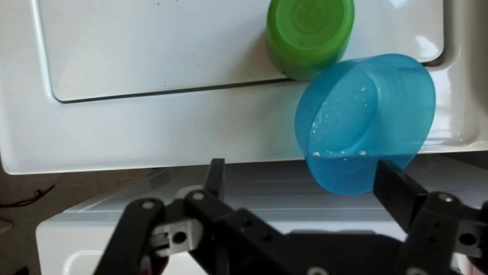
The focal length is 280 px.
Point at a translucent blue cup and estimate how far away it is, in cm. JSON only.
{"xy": [366, 108], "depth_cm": 26.8}
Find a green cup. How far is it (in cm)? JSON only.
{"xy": [309, 24], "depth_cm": 18.2}
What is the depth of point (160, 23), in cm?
30.3
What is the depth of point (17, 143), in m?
0.36
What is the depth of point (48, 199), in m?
1.50
